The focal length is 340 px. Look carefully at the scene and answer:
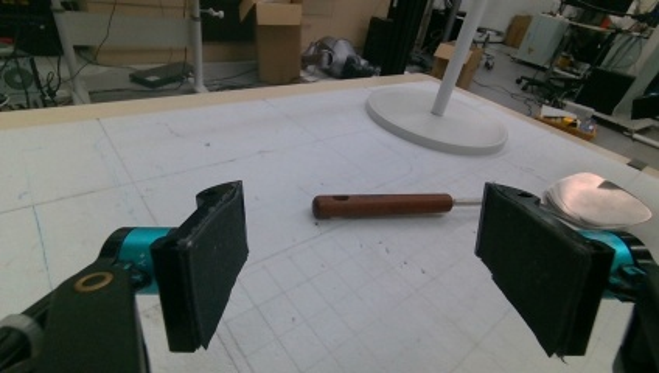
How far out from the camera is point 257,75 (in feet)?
8.02

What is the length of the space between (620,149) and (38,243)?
324.2 centimetres

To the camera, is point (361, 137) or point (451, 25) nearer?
point (361, 137)

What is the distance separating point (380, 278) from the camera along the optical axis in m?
0.24

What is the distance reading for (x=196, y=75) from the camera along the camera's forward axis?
1921 millimetres

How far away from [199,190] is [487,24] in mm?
5024

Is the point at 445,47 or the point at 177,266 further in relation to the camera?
the point at 445,47

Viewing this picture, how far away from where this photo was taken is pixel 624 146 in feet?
8.23

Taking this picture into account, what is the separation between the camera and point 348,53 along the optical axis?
2530mm

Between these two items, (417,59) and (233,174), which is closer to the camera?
(233,174)

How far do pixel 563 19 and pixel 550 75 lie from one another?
0.55 metres

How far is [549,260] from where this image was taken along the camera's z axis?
0.07 meters

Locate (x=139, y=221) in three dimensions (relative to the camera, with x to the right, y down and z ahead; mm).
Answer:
(-139, 26, 245)

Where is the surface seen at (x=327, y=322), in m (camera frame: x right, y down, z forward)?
(-0.002, 0.082, 0.202)

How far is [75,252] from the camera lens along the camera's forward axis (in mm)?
213

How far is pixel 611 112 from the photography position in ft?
9.43

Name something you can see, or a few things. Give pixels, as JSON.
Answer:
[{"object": "brass-coloured ring", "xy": [94, 282]}]

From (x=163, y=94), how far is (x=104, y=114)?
1791 millimetres
